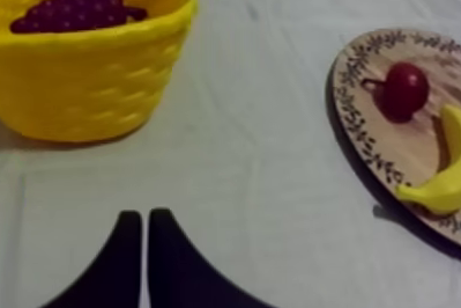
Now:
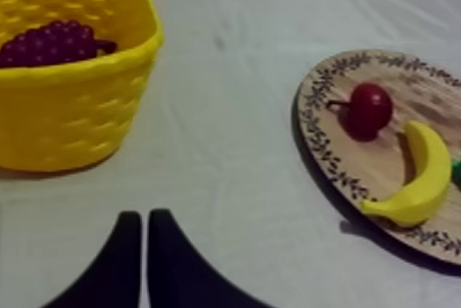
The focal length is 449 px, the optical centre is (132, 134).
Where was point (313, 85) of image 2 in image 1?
[348, 61]
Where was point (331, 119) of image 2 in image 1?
[366, 98]
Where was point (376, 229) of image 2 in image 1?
[410, 216]
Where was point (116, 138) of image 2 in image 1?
[146, 109]
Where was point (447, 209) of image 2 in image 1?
out of view
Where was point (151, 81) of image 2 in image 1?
[184, 50]
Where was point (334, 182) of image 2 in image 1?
[369, 164]
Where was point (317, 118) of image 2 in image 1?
[352, 96]
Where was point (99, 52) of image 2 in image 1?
[129, 19]
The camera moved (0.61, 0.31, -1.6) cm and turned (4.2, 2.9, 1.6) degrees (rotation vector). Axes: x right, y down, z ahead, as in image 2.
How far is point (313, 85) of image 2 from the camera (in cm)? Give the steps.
Same point in image 1: (348, 61)
Lens distortion: too large to triangulate
Estimated depth ≈ 46.2 cm
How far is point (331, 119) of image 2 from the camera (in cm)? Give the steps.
Same point in image 1: (366, 98)
Lens distortion: too large to triangulate
Estimated depth ≈ 42.5 cm
